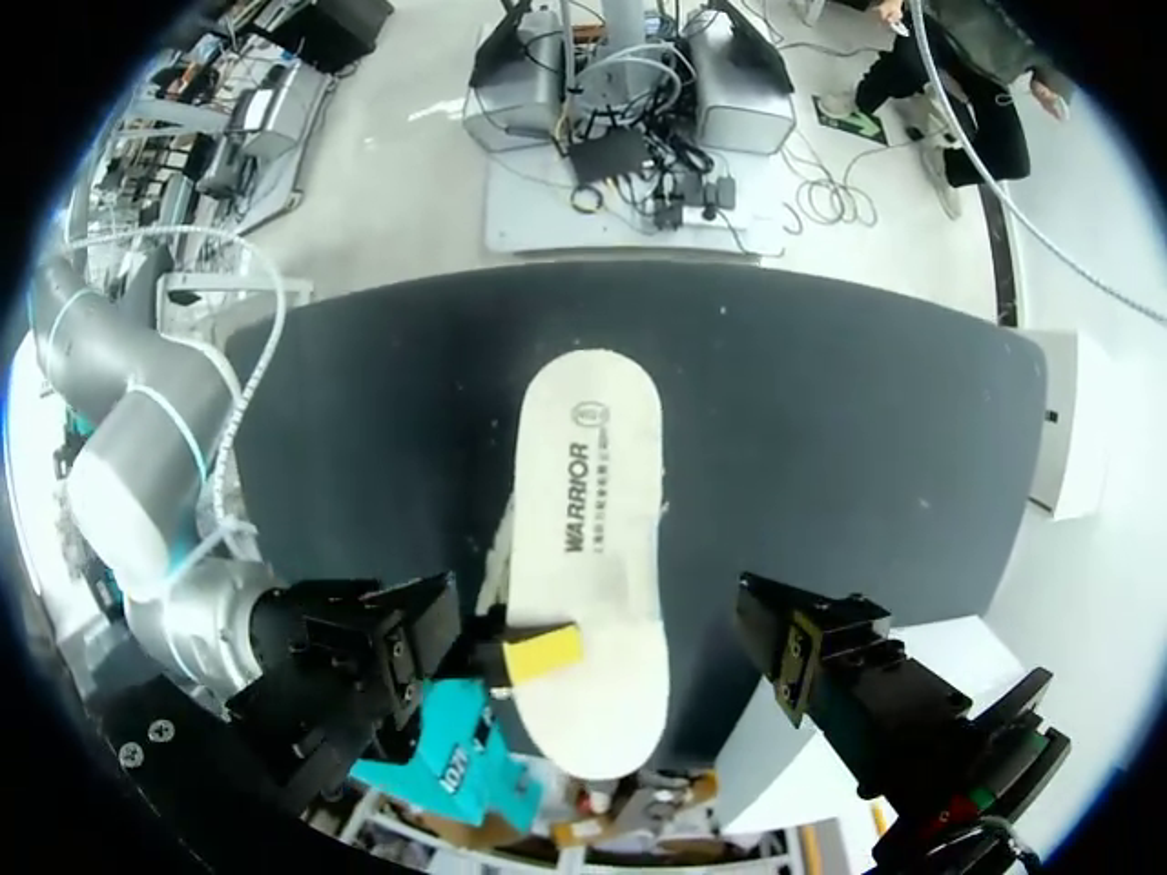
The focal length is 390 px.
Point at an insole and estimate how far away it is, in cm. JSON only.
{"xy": [589, 469], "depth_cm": 17.5}
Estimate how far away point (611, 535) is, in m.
0.174
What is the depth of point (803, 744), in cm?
23.6
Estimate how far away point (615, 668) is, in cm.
17.5
